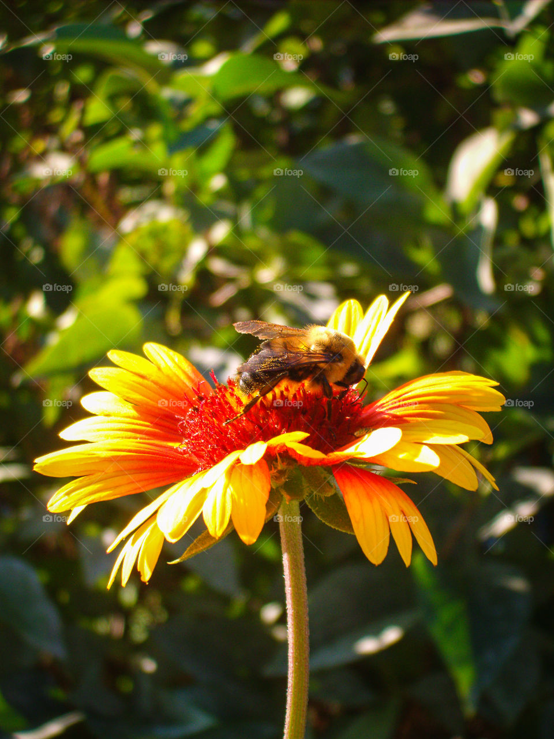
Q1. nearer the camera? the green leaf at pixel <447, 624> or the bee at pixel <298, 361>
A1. the bee

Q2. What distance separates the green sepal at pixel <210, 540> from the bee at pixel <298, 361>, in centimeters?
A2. approximately 2.9 centimeters

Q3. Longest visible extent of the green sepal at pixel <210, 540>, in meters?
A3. approximately 0.016 meters

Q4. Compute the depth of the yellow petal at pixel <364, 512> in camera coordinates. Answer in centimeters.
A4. approximately 11.6 centimeters

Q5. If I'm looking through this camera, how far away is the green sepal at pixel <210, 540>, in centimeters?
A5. approximately 12.2 centimeters

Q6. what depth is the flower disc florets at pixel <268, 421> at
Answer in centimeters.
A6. approximately 13.9 centimeters

